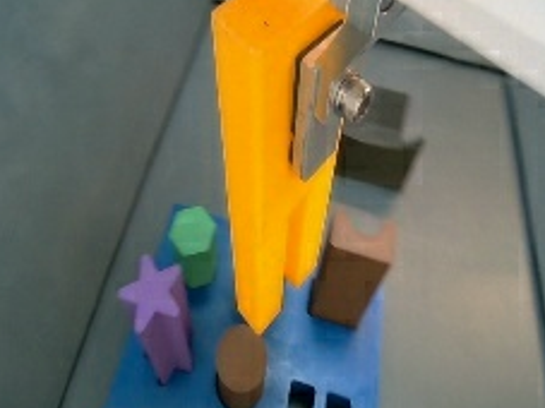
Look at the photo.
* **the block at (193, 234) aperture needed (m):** 0.033
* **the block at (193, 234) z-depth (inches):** 13.2
